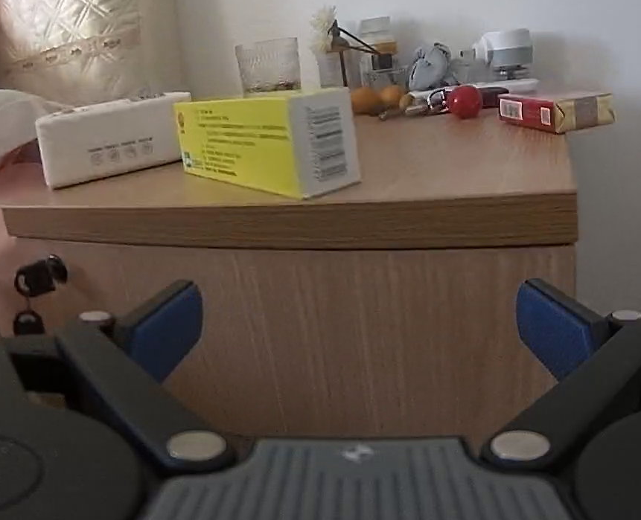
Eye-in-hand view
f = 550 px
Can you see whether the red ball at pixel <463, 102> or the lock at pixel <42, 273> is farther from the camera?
red ball

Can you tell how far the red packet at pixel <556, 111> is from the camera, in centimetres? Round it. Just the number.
33

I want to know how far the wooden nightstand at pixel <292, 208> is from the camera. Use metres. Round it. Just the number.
0.28

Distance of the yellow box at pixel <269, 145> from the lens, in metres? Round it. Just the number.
0.28

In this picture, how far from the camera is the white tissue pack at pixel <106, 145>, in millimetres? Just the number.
414

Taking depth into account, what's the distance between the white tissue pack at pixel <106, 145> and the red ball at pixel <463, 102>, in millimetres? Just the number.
299

